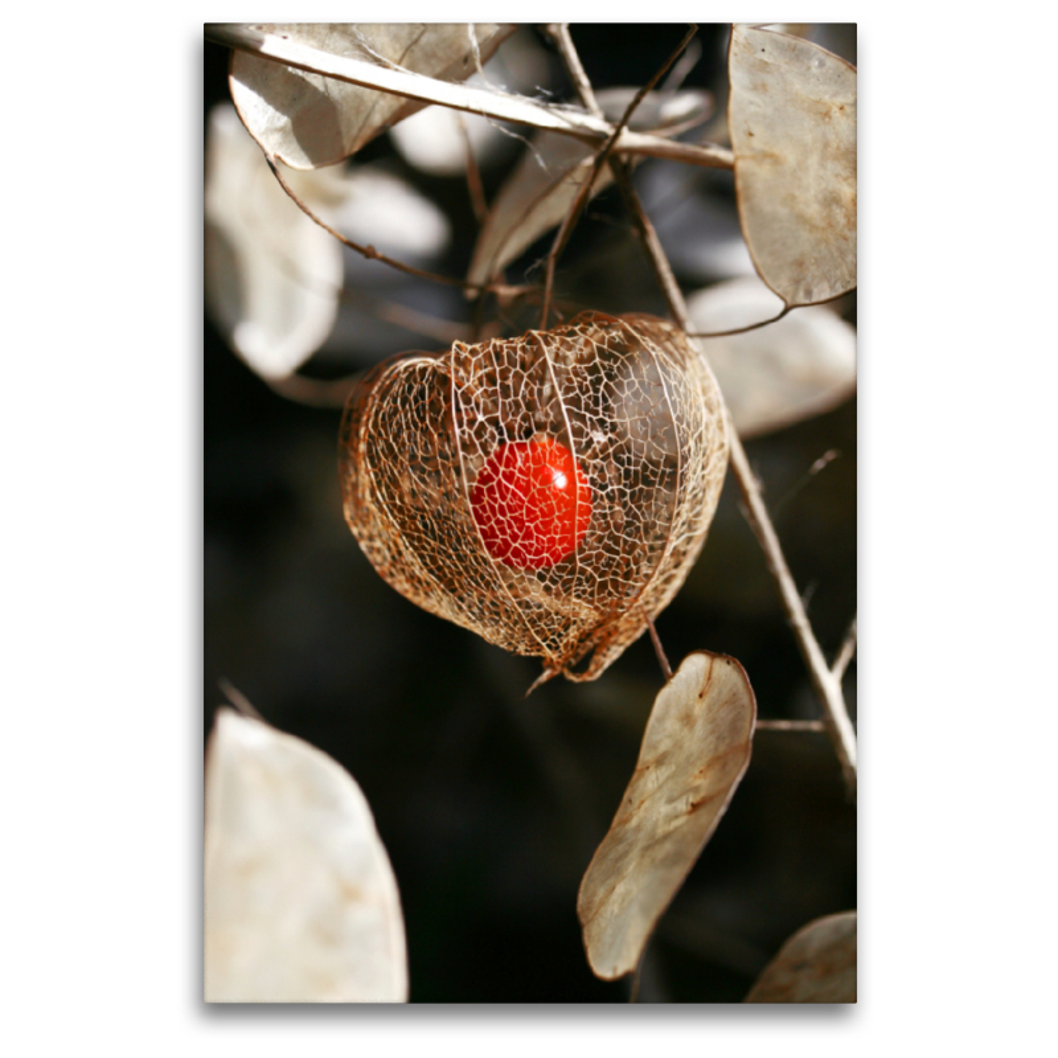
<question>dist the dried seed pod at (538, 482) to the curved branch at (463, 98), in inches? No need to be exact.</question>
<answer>Approximately 2 inches</answer>
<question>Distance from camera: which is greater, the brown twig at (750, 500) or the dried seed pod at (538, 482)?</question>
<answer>The brown twig</answer>
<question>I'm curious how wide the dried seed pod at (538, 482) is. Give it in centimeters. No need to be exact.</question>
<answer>Approximately 4 centimeters</answer>
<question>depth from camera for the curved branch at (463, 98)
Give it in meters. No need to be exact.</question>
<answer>Approximately 0.16 meters</answer>
